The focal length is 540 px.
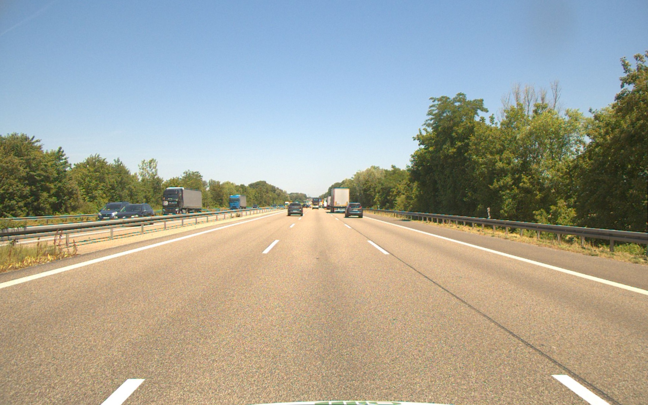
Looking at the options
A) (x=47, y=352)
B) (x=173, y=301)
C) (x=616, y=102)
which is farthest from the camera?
(x=616, y=102)

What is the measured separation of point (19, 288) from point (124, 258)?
4.91 m

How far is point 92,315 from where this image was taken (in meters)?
7.35

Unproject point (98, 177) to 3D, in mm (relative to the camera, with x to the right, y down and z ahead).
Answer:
(-33779, -2991, 79651)

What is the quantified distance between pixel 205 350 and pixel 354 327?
192 centimetres

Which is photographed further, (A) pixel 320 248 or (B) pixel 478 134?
(B) pixel 478 134

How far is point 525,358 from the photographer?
537 centimetres

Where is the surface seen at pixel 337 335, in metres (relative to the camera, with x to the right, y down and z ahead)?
(0.10, 1.50, 6.29)

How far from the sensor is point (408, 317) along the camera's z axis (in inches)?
292

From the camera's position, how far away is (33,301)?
8170 millimetres

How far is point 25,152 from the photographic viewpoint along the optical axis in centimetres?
5528

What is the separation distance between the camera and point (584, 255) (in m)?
17.1

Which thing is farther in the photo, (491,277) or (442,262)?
(442,262)

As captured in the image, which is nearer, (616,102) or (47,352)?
(47,352)

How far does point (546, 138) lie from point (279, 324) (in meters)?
40.7

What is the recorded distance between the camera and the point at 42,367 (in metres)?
5.01

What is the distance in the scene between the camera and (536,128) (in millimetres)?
38584

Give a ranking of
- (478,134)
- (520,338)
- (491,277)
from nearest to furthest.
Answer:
1. (520,338)
2. (491,277)
3. (478,134)

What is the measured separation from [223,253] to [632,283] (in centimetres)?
1058

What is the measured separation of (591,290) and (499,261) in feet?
15.9

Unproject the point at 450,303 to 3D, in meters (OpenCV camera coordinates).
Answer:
(1.86, 1.53, 8.35)

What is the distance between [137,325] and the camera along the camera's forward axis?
6733 millimetres

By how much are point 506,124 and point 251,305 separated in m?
40.3
